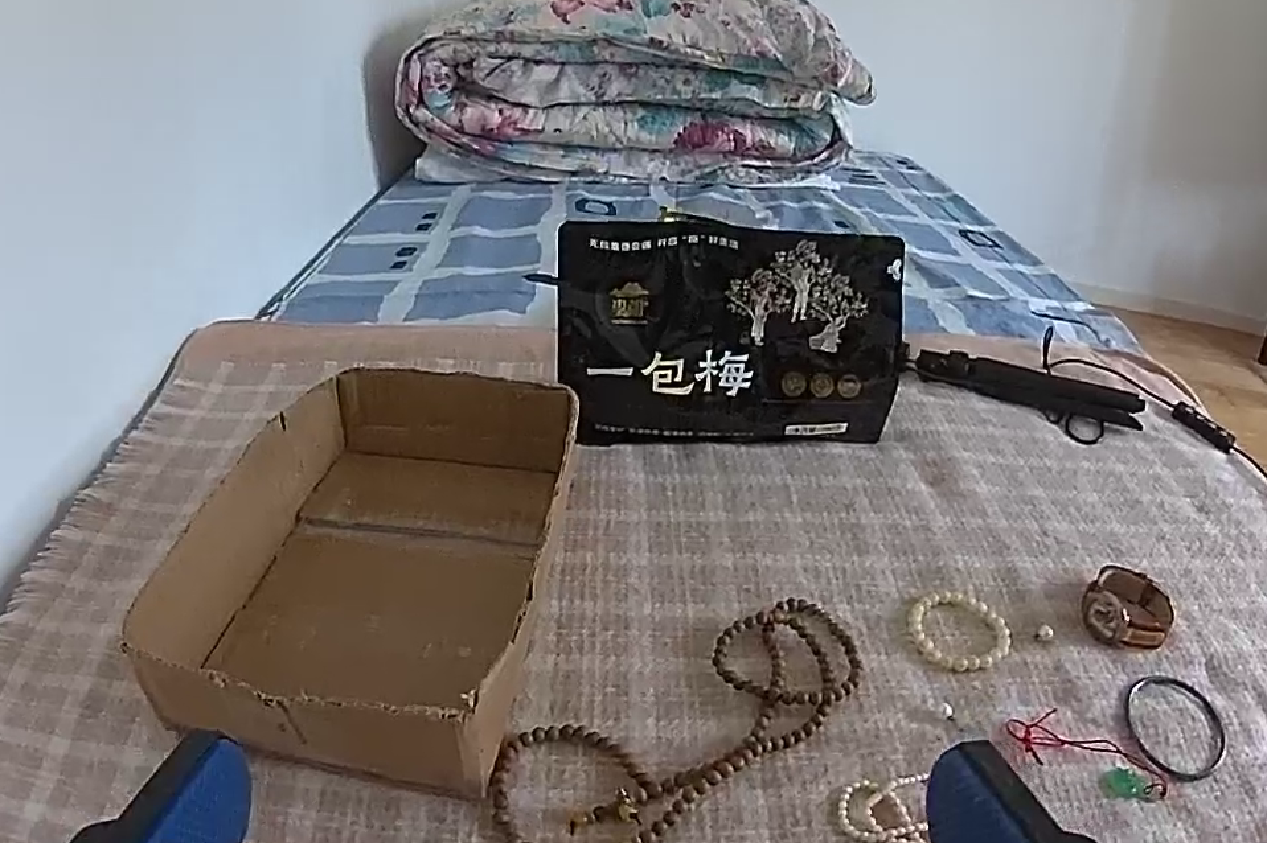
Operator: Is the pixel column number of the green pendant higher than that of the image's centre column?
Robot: yes
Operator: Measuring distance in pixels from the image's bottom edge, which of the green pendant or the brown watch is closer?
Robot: the green pendant
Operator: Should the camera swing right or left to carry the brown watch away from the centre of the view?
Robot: left
